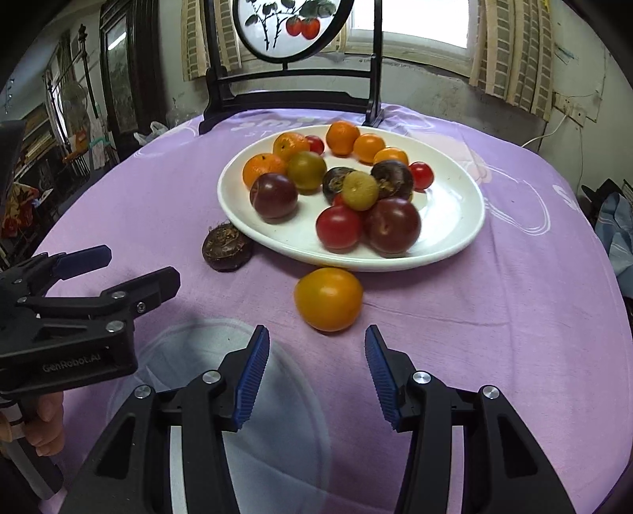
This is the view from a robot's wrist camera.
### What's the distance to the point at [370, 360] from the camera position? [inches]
Approx. 4.2 inches

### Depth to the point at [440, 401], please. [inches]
Approx. 2.5 inches

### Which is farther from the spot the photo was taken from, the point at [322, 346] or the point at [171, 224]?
The point at [171, 224]

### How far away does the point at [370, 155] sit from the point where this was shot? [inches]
Approx. 10.0 inches

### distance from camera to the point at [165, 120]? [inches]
Approx. 43.7 inches

